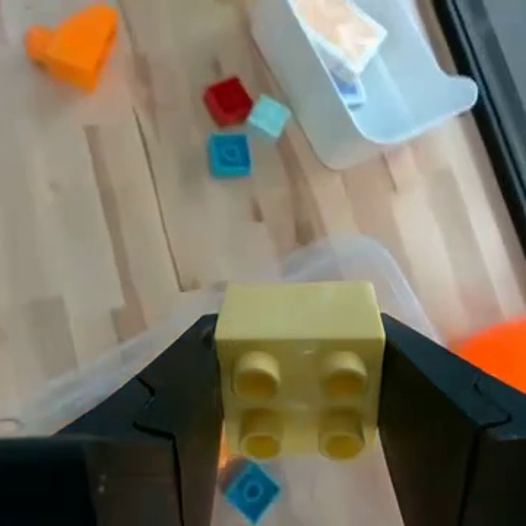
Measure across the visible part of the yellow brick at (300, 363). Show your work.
Actual size ≈ 3.6 cm
Edges: (300, 282), (300, 455)
Apparent size = 455 - 282 = 173 px
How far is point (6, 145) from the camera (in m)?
0.372
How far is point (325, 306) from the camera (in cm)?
9.3
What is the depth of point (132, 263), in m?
0.381
